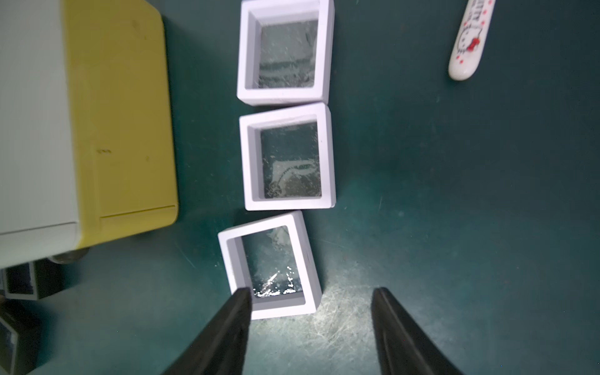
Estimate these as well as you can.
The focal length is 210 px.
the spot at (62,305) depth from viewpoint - 26.8cm
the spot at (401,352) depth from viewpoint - 6.1cm
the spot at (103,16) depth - 15.6cm
